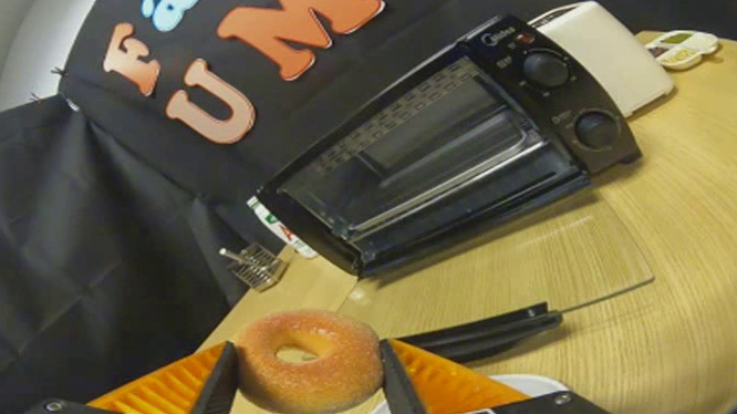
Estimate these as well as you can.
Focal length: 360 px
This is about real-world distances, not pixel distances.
| straight-line distance pixel 163,394 to pixel 466,167 | 0.334 metres |
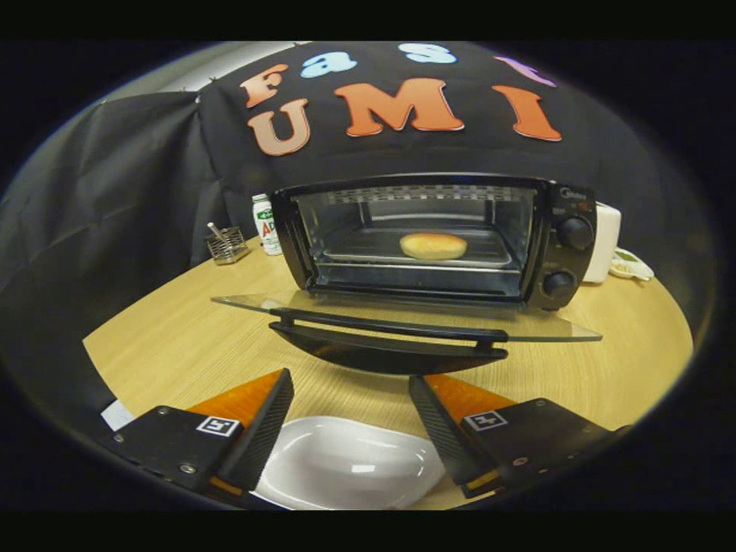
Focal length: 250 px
| straight-line distance the green label at 265,224 to the round wooden table at 181,337 | 0.402 metres |
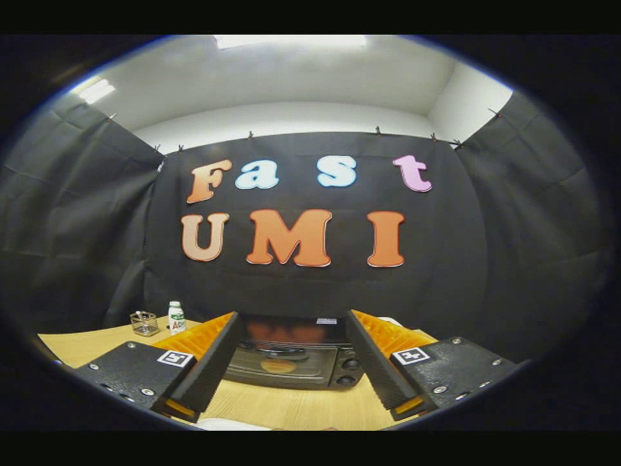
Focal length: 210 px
| straight-line distance pixel 310,294 to pixel 376,358 | 0.825 metres |
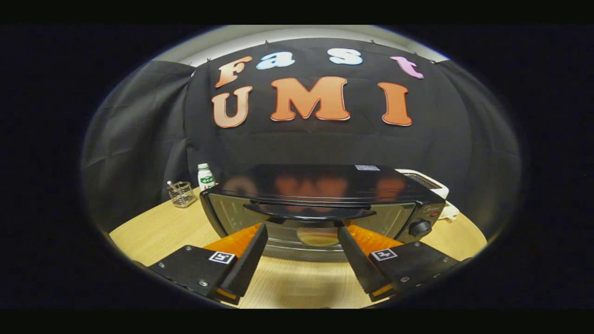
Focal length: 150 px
| straight-line distance the toaster oven at 320,204 to pixel 395,258 | 0.111 metres |
